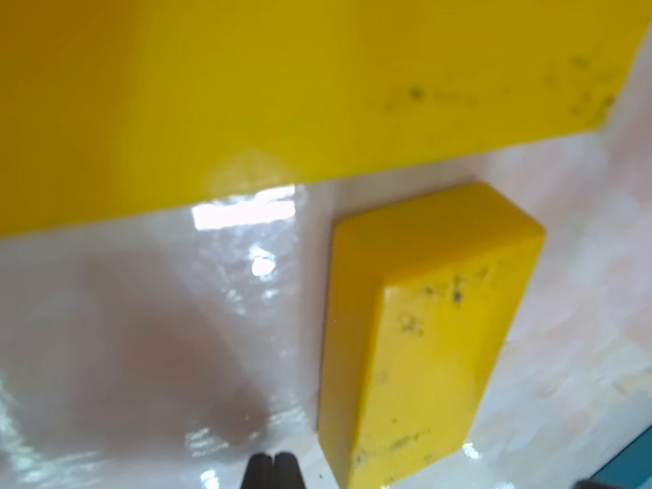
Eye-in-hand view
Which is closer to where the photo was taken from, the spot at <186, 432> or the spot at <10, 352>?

The spot at <10, 352>.

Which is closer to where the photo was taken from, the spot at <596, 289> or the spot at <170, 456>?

The spot at <170, 456>.

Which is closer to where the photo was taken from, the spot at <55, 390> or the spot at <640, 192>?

The spot at <55, 390>.

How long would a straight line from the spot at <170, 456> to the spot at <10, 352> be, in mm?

40 mm.

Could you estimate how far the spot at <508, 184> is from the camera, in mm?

86 mm.

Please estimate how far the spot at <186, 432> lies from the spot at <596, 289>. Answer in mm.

108 mm.

